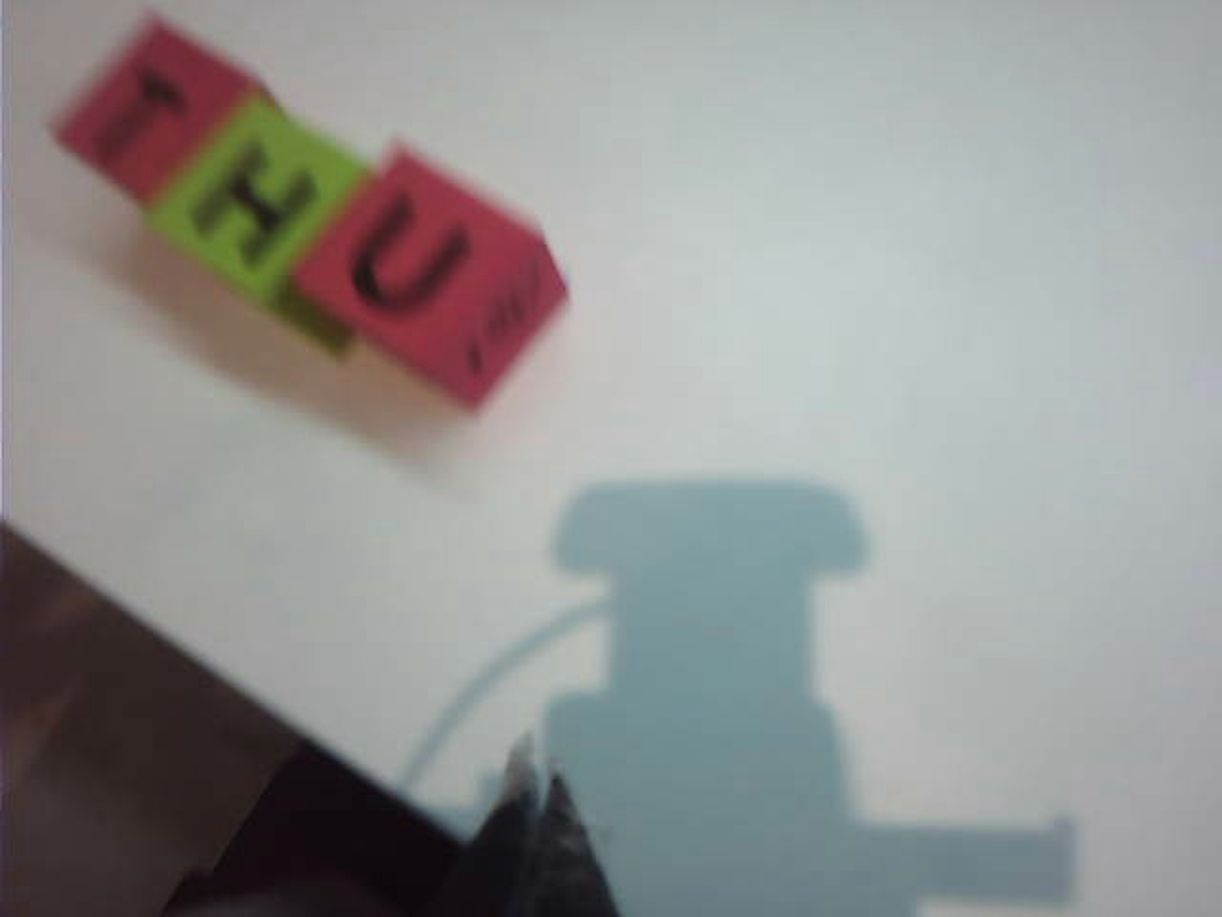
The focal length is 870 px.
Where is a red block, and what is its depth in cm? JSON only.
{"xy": [422, 266], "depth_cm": 22.9}
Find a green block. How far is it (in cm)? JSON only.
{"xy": [256, 195], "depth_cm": 24.3}
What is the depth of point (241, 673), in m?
0.257
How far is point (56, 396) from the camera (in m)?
0.292
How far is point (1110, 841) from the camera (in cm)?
21.5
